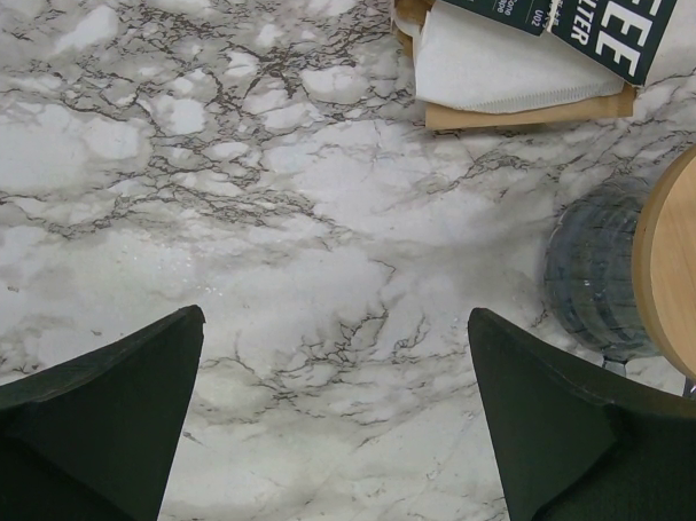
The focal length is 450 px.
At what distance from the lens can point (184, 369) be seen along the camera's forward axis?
13.3cm

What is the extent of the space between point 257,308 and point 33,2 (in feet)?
0.716

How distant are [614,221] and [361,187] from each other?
0.141 m

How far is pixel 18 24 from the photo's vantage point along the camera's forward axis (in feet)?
0.852

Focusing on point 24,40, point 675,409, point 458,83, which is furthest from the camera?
point 24,40

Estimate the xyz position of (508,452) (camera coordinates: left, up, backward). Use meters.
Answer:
(-0.041, -0.049, -0.112)

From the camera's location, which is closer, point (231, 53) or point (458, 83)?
point (458, 83)

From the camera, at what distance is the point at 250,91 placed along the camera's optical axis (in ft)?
0.881

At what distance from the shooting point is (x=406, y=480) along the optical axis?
28.5 centimetres

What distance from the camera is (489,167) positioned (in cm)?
27.9

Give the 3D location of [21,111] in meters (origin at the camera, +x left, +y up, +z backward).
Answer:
(0.190, 0.087, -0.262)

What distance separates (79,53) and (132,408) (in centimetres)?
24.7

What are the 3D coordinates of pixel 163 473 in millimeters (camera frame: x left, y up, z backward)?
(49, -56, -118)

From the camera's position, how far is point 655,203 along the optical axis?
17.8 cm

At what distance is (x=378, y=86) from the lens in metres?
0.272

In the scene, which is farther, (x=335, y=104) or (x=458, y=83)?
(x=335, y=104)

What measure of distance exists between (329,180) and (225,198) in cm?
6.4

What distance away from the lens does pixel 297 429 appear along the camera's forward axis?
0.280 metres

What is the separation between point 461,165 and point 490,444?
7.08 inches

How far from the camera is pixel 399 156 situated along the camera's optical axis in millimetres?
275

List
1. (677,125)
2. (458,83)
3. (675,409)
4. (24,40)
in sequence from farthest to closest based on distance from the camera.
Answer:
(677,125), (24,40), (458,83), (675,409)

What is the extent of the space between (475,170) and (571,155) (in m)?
0.064
